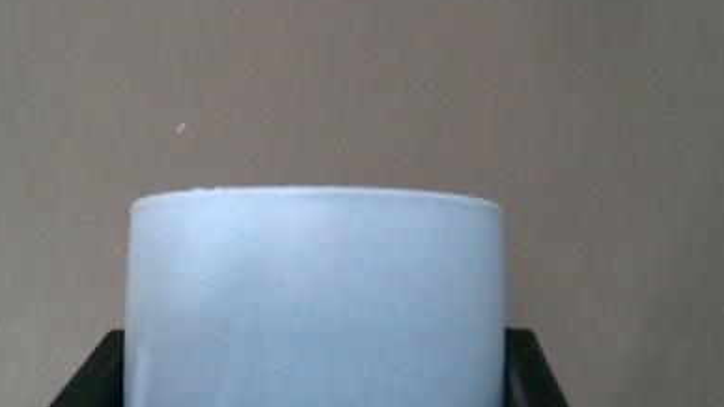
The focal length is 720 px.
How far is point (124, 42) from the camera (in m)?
0.469
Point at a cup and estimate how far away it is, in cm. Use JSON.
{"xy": [314, 327], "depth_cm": 11.6}
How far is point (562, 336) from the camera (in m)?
0.508
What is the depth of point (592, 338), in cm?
51.0
